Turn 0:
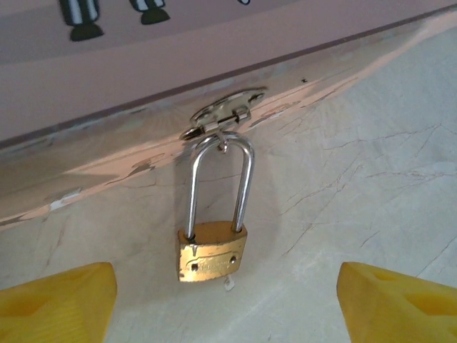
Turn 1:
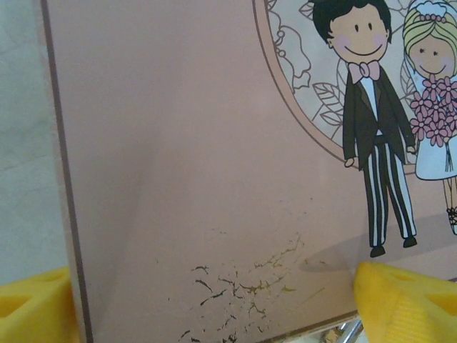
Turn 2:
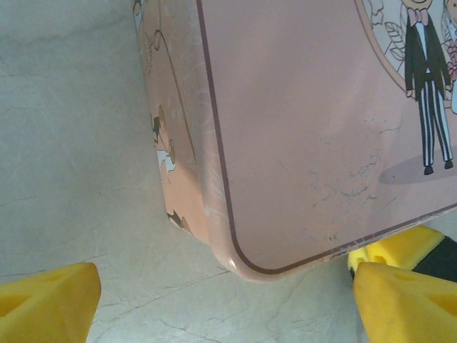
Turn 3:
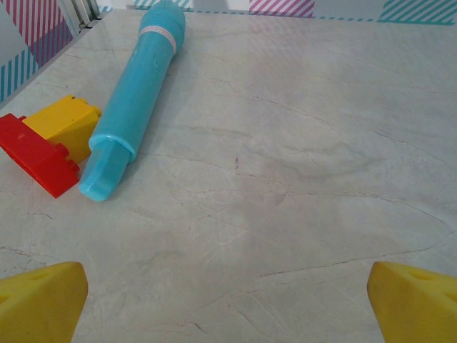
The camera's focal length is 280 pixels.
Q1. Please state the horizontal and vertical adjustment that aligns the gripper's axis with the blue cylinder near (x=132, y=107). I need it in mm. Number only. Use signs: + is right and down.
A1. -67, -26

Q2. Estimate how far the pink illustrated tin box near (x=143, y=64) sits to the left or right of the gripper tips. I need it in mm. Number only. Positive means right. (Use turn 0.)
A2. -18

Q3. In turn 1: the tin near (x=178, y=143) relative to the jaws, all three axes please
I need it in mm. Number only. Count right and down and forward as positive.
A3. -13, -46, +4

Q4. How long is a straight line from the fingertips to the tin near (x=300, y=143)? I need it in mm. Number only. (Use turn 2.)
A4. 50

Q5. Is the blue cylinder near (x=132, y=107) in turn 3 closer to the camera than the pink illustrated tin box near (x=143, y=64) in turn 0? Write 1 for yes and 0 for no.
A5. 0

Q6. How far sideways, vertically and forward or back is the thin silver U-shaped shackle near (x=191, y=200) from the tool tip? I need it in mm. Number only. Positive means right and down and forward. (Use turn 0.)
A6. -14, -13, +29

